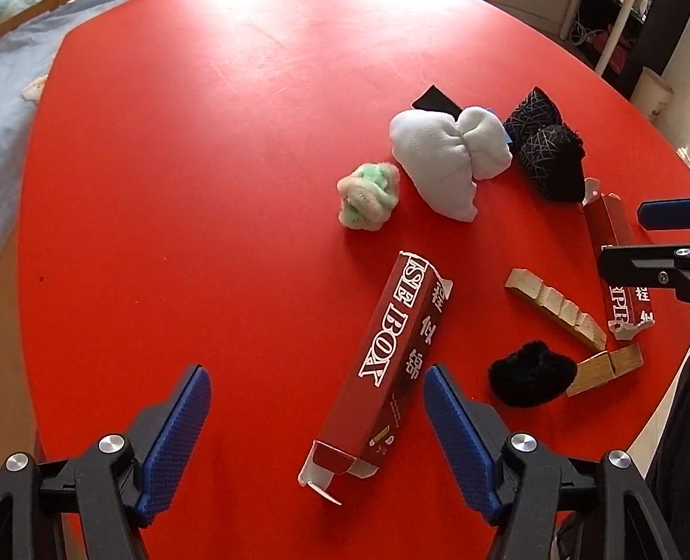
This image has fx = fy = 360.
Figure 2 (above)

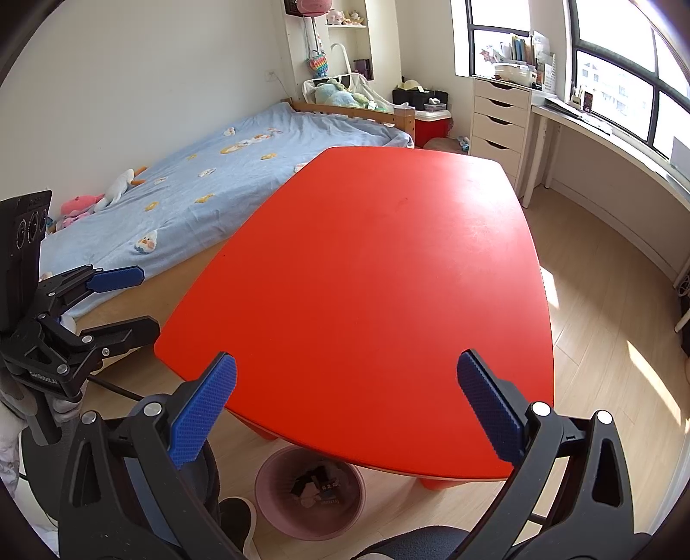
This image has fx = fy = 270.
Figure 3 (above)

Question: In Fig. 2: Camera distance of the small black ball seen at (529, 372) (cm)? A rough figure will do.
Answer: 11

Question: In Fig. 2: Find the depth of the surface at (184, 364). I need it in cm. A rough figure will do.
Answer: 13

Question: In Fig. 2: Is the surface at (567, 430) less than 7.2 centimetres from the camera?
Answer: no

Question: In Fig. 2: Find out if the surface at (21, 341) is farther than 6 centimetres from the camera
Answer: yes

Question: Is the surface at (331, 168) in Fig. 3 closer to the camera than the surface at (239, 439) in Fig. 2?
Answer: no

